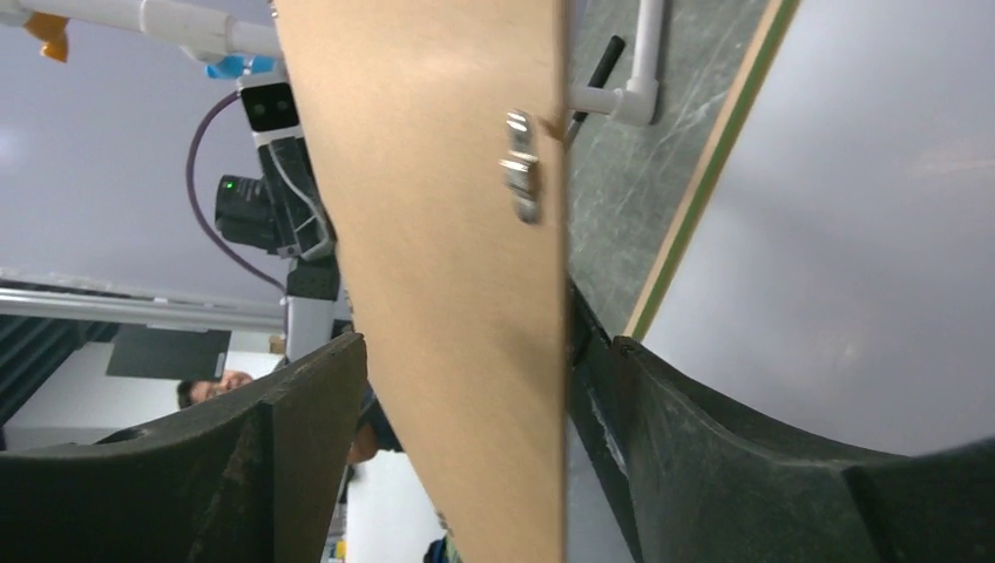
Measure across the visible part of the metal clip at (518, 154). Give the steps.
Physical span ≈ 2.3 cm
Edges: (518, 110), (520, 219)
Span in the image = √((520 − 518)² + (219 − 110)²) = 109 px
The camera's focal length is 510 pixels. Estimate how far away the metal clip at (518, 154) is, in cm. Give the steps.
Distance = focal length × physical span / span in the image = 510 × 2.3 / 109 = 10.8 cm
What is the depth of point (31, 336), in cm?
332.4
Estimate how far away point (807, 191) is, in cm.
35.5
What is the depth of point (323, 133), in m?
0.30
